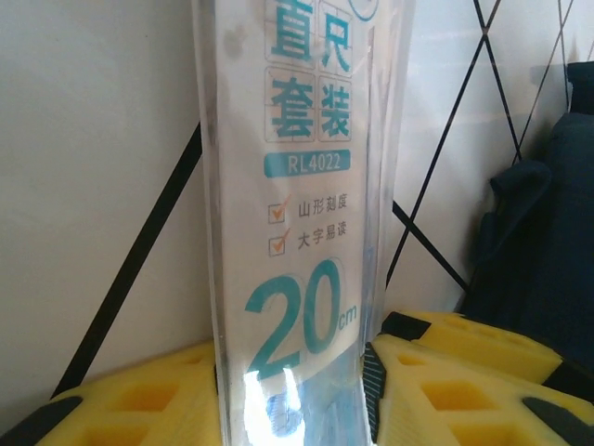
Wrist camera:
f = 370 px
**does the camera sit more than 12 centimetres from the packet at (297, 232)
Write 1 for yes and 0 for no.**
0

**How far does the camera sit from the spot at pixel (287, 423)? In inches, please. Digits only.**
3.7

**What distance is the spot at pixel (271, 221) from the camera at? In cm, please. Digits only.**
7.8

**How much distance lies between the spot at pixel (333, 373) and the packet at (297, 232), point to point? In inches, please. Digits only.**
1.8

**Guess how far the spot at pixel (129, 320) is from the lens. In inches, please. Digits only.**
3.0

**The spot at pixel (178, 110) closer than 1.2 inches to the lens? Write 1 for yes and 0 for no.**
0

